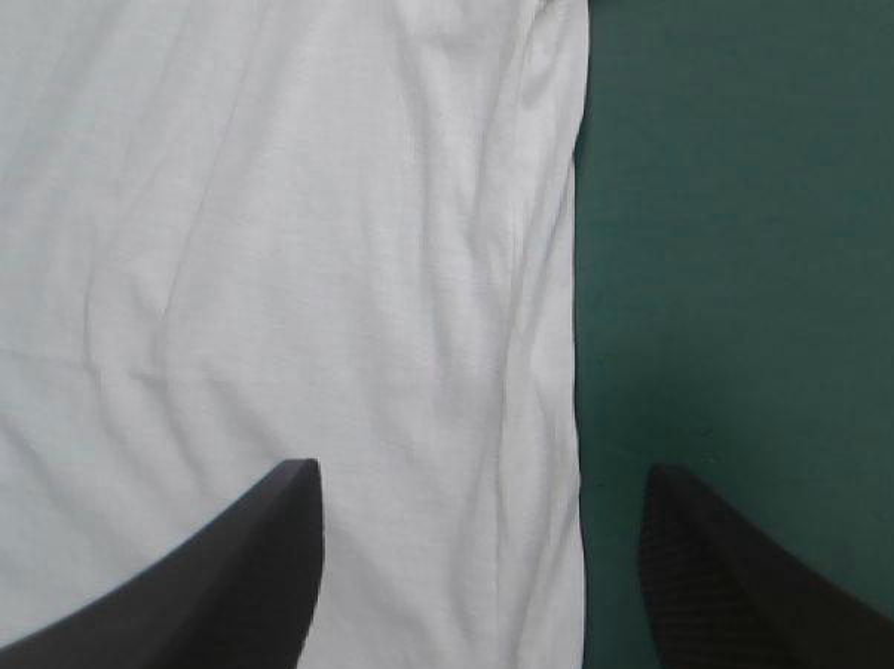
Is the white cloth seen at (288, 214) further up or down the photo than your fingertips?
up
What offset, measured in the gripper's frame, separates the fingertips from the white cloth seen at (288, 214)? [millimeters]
left by 83 mm / up by 4 mm / forward by 213 mm
